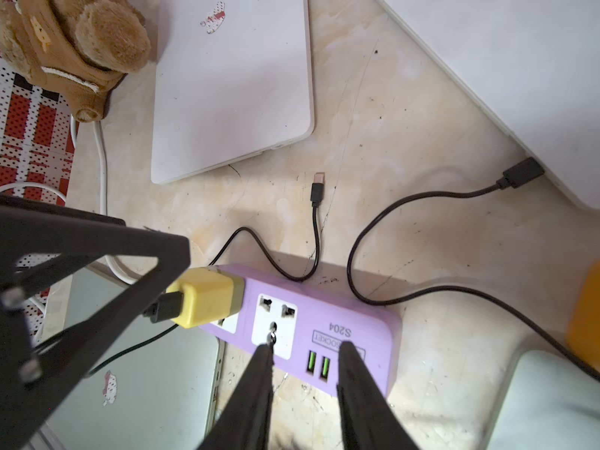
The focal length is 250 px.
[request] What depth does the camera see the spot at pixel <429, 413> at?
[reply] 6.0 in.
[request] What depth does the camera see the spot at pixel <158, 371> at?
[reply] 10.2 in.
[request] What depth does the camera see the spot at pixel <437, 338> at?
[reply] 6.1 in.
[request] What depth does the camera see the spot at pixel <164, 400> at?
[reply] 9.9 in.
[request] What depth does the camera see the spot at pixel <331, 372> at?
[reply] 6.1 in.
[request] What depth does the camera see the spot at pixel <87, 95> at?
[reply] 14.8 in.
